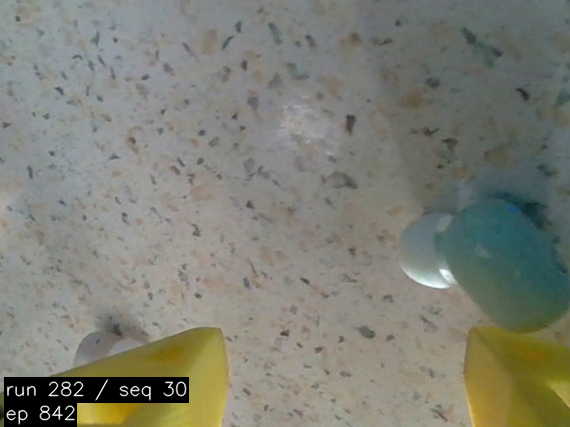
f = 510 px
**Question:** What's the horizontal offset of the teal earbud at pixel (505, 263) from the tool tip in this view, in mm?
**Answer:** right 24

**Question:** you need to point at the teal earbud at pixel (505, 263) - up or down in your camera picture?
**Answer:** up

